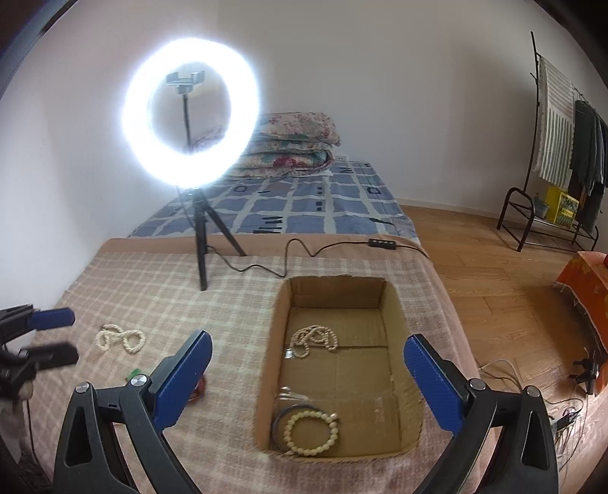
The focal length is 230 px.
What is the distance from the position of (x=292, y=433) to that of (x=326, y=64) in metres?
1.705

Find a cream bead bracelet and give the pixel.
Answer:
(311, 433)

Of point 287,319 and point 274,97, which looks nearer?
point 287,319

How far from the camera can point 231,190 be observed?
3.157 ft

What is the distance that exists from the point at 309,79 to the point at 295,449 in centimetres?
168.8

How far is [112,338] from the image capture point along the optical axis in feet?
1.054

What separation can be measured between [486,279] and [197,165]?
4.107 feet

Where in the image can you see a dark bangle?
[281,414]

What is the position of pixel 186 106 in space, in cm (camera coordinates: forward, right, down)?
(28.5, -19.7, -26.0)

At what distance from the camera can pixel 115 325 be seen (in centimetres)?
34.0

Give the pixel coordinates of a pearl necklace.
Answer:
(313, 340)

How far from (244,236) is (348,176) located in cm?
75.2

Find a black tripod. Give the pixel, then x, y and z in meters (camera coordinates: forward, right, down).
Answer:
(201,247), at (0.433, -0.207, -0.034)

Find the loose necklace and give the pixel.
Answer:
[121,338]

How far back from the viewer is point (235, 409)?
0.820 feet

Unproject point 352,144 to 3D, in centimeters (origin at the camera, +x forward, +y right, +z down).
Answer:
(140.1, 31.2, -80.3)

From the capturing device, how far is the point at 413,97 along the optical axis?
1.132 metres

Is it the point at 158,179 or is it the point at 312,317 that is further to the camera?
the point at 158,179

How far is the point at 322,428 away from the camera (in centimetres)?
22.5

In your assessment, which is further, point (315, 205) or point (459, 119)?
point (459, 119)

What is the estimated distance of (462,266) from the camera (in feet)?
3.308

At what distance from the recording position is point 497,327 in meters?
0.683

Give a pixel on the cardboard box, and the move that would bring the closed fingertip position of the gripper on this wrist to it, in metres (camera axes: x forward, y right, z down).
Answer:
(271, 342), offset (0.150, -0.043, 0.061)
